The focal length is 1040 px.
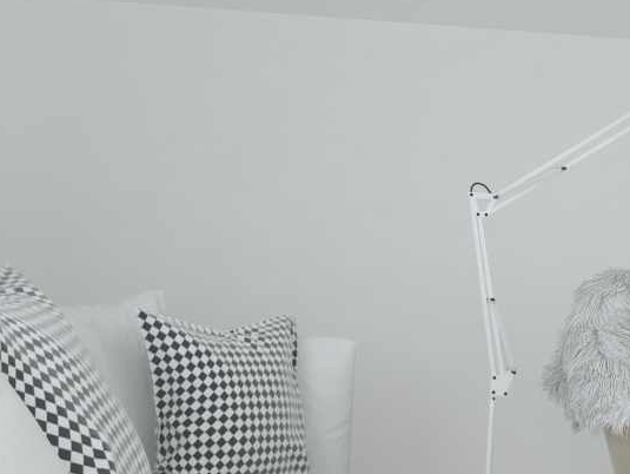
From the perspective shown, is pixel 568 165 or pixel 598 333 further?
pixel 598 333

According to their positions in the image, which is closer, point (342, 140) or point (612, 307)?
point (612, 307)

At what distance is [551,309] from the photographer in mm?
3075

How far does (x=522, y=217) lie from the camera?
3.06 meters

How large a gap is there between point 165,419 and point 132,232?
1.05 m

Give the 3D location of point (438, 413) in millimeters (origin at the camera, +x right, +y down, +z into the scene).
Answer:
(346, 498, 3030)

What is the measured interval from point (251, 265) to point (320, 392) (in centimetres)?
77

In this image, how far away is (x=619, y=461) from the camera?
2.24 m

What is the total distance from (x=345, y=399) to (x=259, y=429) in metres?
0.34

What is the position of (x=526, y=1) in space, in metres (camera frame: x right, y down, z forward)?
(0.58, -0.65, 2.96)

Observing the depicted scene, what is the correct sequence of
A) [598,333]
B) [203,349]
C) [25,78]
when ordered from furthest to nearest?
[25,78] > [598,333] > [203,349]

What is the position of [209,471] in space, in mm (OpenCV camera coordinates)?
(-196, 431, 1926)

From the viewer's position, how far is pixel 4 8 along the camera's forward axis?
9.39ft

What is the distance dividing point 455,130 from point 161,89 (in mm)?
846

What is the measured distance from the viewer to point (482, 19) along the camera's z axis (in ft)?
9.90

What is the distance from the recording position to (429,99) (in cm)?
303

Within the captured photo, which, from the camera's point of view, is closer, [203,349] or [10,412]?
[10,412]

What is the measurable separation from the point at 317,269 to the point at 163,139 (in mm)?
571

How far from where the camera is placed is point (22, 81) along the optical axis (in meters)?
2.87

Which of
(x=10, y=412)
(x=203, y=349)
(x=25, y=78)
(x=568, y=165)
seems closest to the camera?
(x=10, y=412)

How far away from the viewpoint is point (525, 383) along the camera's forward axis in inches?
121

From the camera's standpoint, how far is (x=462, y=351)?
304 centimetres

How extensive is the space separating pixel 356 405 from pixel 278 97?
90 cm
